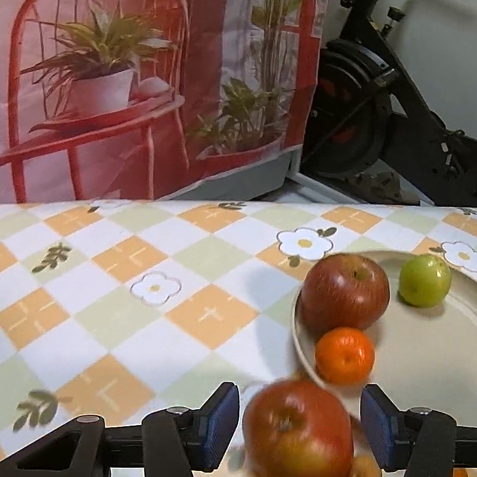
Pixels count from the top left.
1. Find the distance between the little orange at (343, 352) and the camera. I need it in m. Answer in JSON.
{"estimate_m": 0.264}
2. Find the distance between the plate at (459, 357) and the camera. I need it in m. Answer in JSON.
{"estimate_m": 0.314}
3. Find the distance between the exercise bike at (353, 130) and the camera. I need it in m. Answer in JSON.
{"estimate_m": 1.279}
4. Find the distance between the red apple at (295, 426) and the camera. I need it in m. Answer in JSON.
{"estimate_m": 0.197}
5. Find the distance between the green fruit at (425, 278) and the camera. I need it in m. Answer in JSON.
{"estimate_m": 0.329}
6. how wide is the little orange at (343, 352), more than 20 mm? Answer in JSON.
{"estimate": true}
